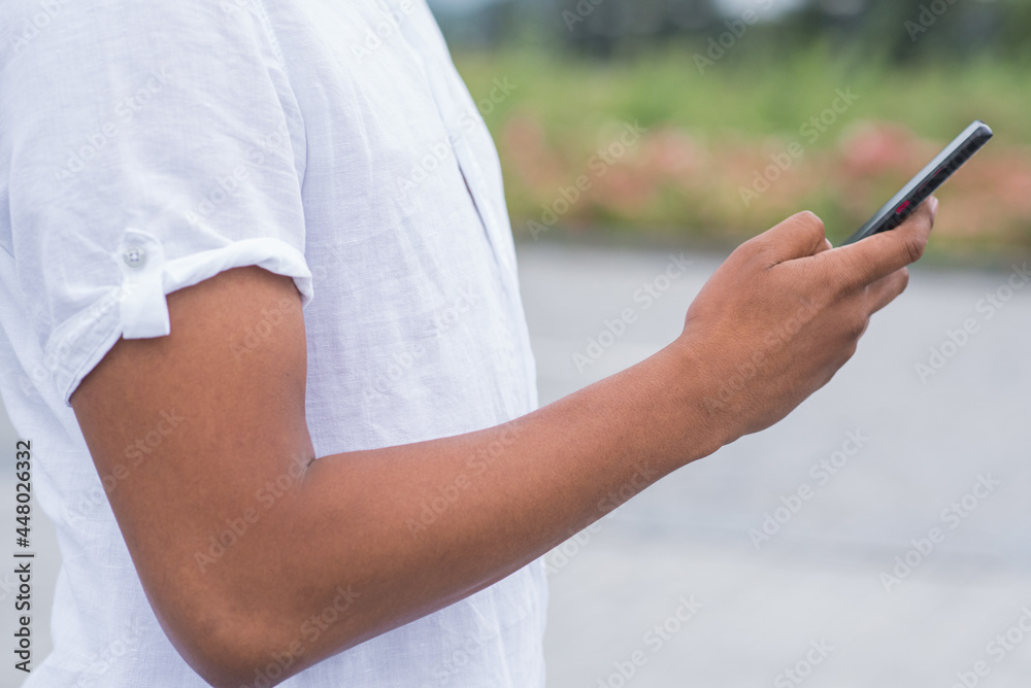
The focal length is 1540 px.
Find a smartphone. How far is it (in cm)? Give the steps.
Location: (925, 181)
Edge pixels: (842, 245), (988, 126)
Size in the image = √((988 − 842)² + (245 − 126)²) = 188 px
Physical size ≈ 8.8 cm
Distance = focal length × physical size / size in the image = 1540 × 8.8 / 188 = 72.1 cm
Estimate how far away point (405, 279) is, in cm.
63.8
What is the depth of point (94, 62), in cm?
55.9
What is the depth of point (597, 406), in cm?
61.2
